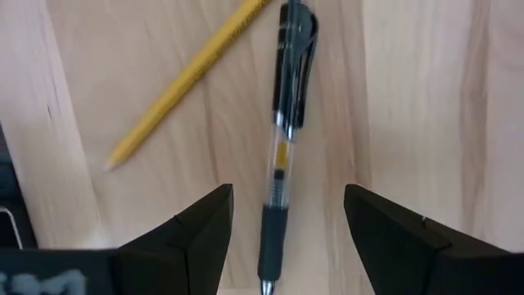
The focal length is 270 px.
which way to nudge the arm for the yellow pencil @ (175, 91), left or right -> Left.
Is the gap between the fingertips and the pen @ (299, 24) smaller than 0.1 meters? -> Yes.
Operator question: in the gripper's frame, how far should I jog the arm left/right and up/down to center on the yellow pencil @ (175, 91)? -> 0.050 meters left and 0.038 meters up.
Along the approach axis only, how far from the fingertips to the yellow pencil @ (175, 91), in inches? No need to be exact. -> 1 inch.
